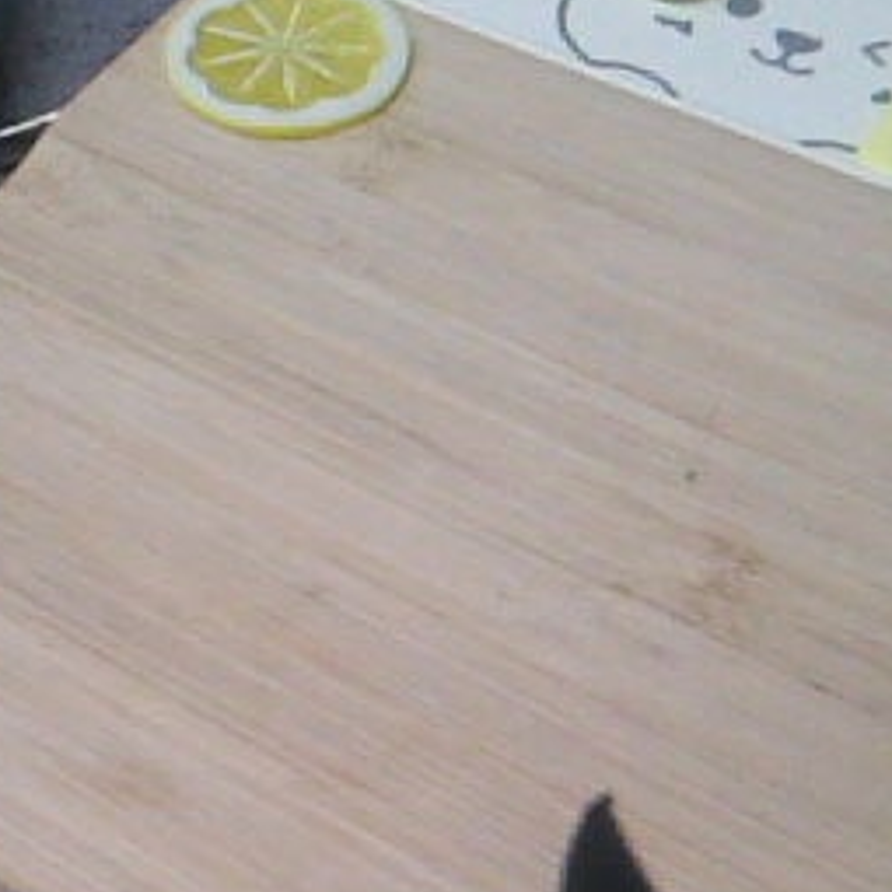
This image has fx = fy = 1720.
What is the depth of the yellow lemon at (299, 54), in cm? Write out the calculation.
True size: about 5.7 cm
Edge pixels: (166, 54), (407, 54)
Apparent size = 407 - 166 = 241 px
Distance = focal length * true size / apparent size = 1720 * 5.7 / 241 = 40.7 cm
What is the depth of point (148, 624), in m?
0.319
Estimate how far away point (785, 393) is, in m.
0.348
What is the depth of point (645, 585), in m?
0.321
